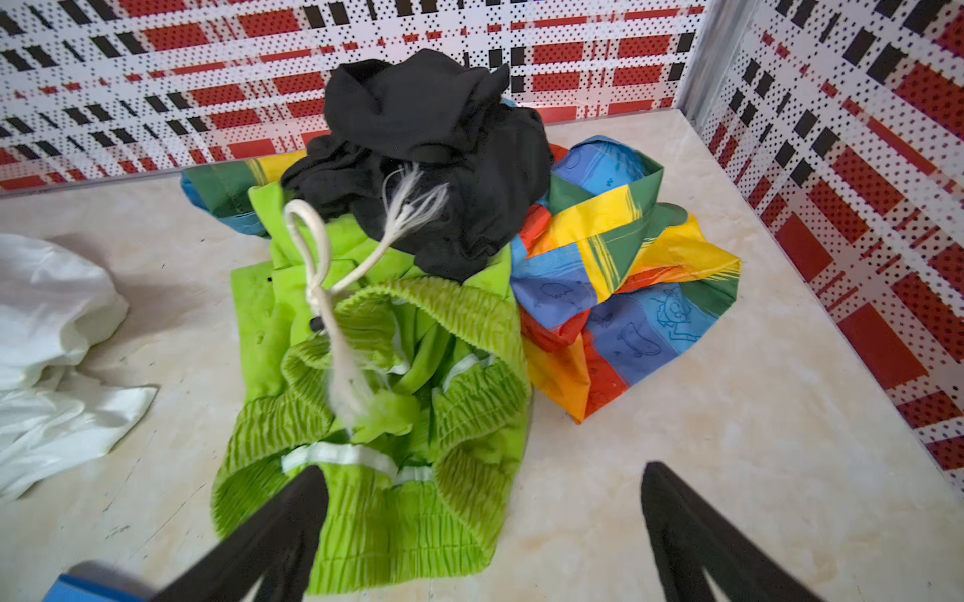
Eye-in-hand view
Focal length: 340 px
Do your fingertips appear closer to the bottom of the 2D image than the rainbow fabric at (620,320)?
Yes.

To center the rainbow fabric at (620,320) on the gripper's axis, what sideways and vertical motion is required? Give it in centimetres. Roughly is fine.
Right by 12 cm and down by 6 cm.

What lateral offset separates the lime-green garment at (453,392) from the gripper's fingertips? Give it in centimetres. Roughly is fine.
Left by 2 cm.

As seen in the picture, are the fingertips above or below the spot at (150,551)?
Above.

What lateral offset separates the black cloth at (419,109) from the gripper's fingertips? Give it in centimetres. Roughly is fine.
Left by 4 cm.

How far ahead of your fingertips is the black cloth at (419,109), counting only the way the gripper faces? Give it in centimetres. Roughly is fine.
17 cm.

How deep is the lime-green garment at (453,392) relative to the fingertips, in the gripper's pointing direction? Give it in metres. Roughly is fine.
0.11 m.

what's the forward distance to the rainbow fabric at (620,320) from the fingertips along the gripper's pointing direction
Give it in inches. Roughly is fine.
7 in.

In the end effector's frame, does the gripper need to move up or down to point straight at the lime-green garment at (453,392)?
Down.

